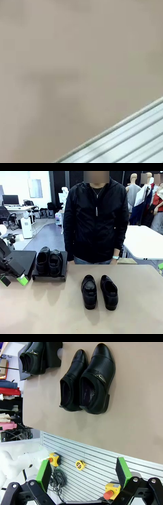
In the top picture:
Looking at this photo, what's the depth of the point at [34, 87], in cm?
39.4 cm

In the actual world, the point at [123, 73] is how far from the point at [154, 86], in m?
0.053 m

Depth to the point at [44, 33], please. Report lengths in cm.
39.5 cm

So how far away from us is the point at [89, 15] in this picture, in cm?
40.2 cm

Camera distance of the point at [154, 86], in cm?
41.2 cm

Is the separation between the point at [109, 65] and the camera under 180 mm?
no

